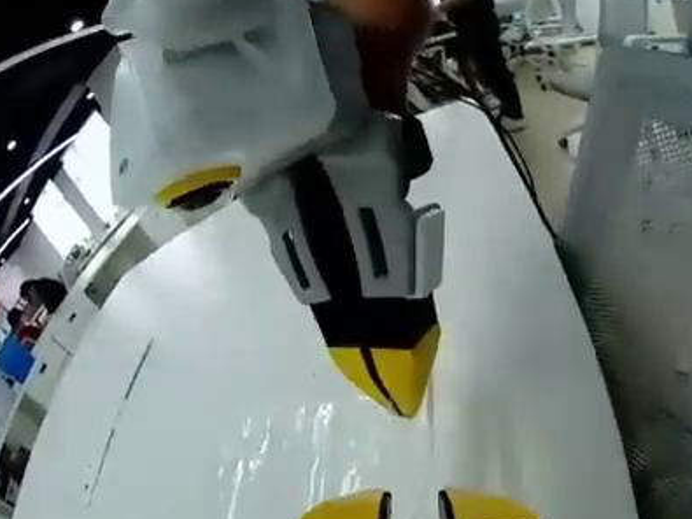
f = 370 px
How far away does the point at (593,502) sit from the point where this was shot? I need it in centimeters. 11.9 centimeters
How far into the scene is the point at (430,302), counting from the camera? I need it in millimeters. 145 millimeters
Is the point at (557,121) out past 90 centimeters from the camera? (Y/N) Y
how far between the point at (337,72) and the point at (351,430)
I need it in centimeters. 21.7 centimeters
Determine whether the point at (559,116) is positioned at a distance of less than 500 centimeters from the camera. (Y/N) Y
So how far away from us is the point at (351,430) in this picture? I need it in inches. 9.2 inches
